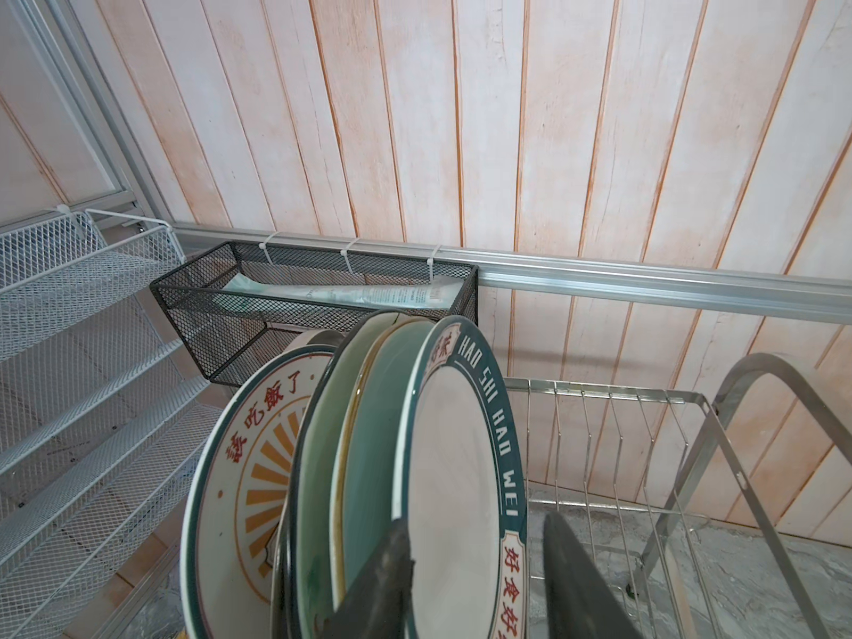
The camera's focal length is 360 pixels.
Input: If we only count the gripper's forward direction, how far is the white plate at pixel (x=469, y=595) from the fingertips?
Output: 6.1 cm.
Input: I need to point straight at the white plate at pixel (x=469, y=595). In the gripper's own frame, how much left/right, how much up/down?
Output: 0.1 cm left, 13.7 cm down.
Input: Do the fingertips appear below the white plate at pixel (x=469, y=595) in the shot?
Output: No.
